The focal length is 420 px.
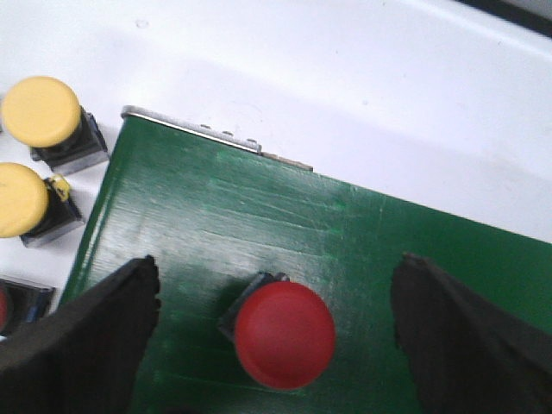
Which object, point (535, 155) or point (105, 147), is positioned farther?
point (535, 155)

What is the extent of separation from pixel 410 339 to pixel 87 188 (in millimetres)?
249

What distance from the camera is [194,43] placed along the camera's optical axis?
1.065ft

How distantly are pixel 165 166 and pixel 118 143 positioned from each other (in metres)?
0.029

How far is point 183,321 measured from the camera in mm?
222

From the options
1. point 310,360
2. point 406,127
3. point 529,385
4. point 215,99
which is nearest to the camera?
point 529,385

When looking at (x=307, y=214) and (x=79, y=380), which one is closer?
(x=79, y=380)

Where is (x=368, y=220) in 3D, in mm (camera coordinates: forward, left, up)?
(249, -54, -19)

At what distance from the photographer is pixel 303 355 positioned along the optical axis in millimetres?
159

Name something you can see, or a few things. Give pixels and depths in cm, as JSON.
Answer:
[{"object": "green conveyor belt", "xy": [260, 224], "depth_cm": 23.8}, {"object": "red button", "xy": [285, 335], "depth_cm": 16.0}, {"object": "white table", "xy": [345, 78], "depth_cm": 34.2}]

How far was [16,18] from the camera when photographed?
0.305 meters

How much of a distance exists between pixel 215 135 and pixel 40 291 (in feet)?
0.461

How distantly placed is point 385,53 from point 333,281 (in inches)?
8.23

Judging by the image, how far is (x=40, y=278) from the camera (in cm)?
27.7

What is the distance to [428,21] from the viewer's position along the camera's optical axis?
1.202 feet

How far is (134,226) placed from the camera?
0.742 feet

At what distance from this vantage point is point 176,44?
1.056 ft

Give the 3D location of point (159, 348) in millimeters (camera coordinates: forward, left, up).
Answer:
(217, 60, -82)
